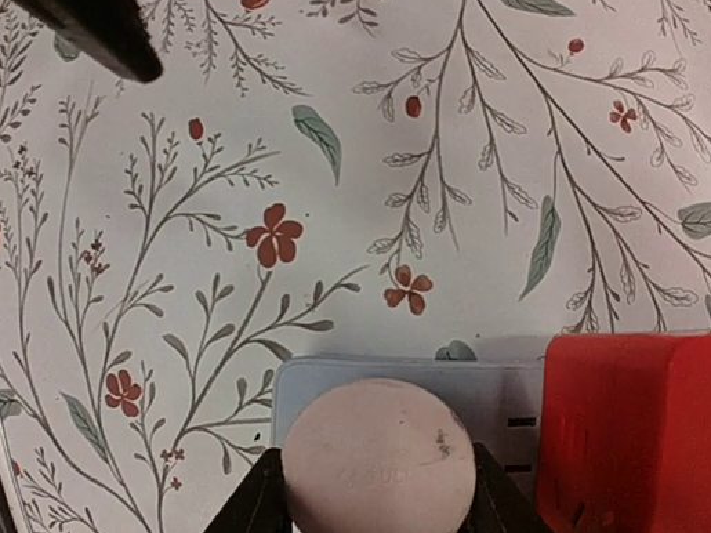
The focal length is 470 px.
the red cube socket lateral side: Right
